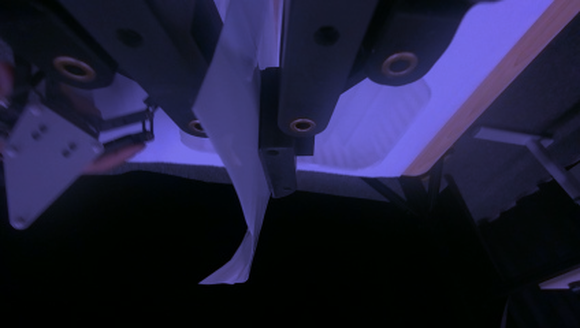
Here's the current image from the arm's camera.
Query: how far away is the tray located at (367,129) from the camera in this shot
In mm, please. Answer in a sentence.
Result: The distance from the camera to the tray located at (367,129) is 375 millimetres.
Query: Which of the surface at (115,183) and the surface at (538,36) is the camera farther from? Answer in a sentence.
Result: In terms of distance to the camera, between the surface at (115,183) and the surface at (538,36) the larger belongs to the surface at (115,183).
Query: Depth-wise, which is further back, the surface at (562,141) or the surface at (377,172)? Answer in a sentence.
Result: Between the surface at (562,141) and the surface at (377,172), the object deeper in the scene is the surface at (562,141).
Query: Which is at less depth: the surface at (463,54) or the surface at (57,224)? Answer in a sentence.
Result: In the comparison between the surface at (463,54) and the surface at (57,224), the closer to the camera is the surface at (463,54).
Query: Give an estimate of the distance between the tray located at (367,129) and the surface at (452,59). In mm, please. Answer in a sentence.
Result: The straight-line distance between the tray located at (367,129) and the surface at (452,59) is 141 millimetres.
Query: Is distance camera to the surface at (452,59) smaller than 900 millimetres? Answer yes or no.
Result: Yes
